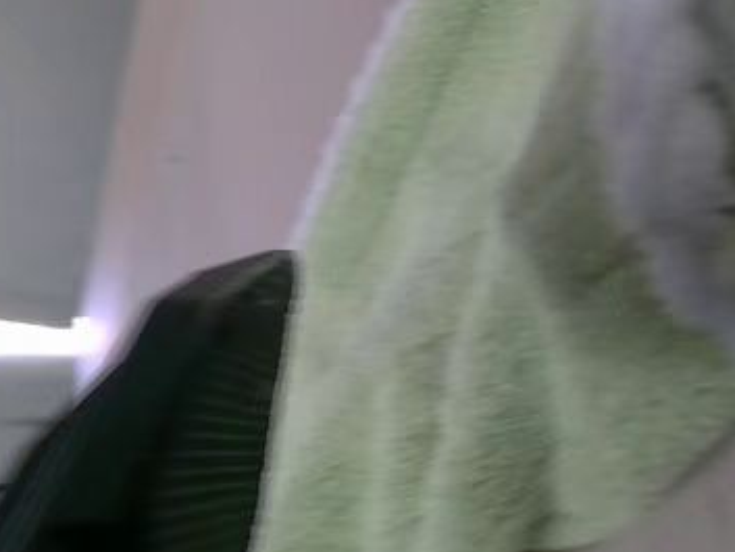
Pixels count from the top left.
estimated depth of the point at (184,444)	7.0 cm
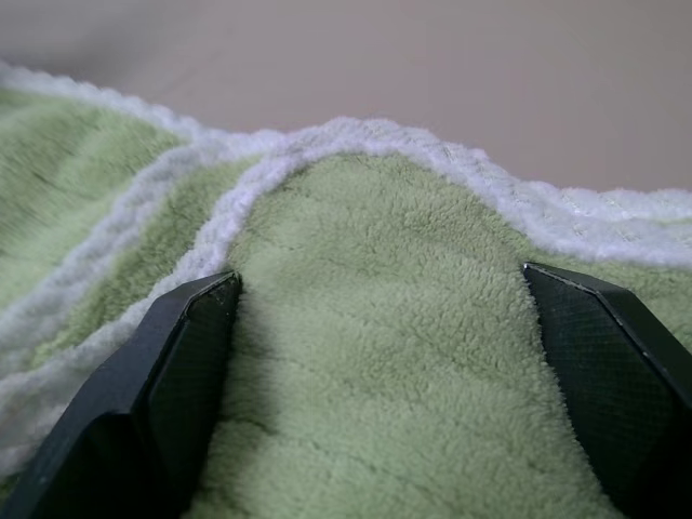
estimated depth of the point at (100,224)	9.9 cm
